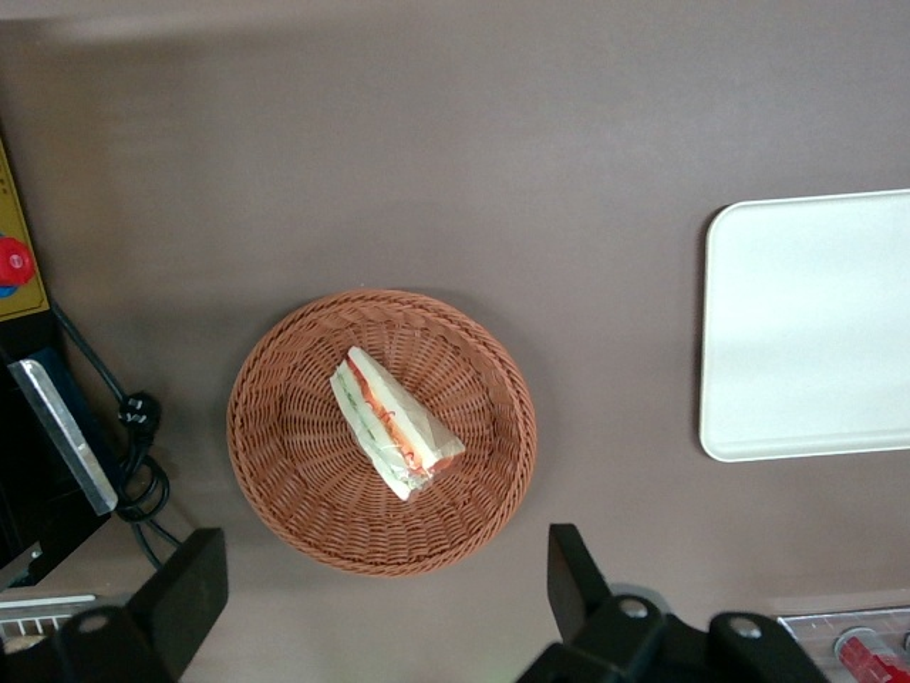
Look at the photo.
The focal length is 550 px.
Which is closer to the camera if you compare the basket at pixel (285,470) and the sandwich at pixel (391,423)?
The sandwich.
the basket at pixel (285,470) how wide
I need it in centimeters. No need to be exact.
Approximately 29 centimeters.
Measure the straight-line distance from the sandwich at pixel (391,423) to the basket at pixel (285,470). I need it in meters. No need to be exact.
Approximately 0.17 meters.
